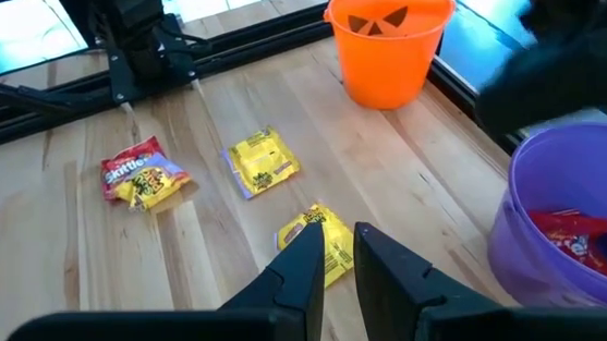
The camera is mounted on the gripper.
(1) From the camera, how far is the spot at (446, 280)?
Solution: 6.8cm
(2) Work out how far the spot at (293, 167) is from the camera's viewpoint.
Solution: 42.5cm
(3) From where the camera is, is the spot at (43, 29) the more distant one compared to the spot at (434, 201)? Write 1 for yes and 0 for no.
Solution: 1
